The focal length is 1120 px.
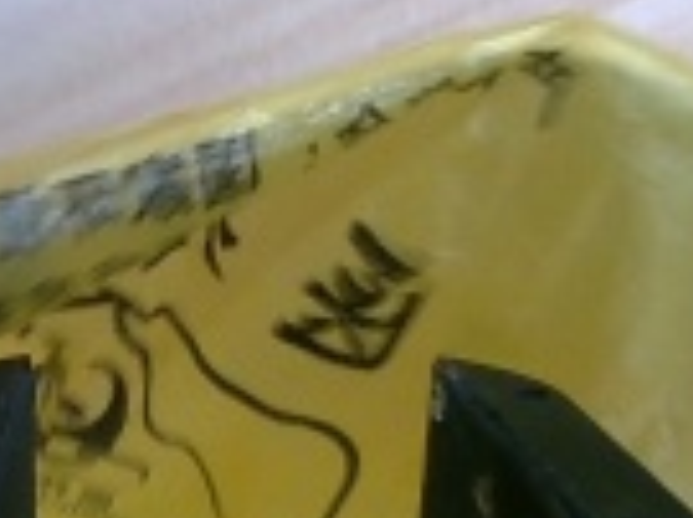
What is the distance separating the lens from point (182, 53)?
22.7 cm

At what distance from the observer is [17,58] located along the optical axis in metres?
0.220

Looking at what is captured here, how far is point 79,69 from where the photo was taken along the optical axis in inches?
8.76

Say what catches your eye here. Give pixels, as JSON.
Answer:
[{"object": "bag", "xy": [577, 182]}]

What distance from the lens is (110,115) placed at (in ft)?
0.736

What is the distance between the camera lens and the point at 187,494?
22.6cm
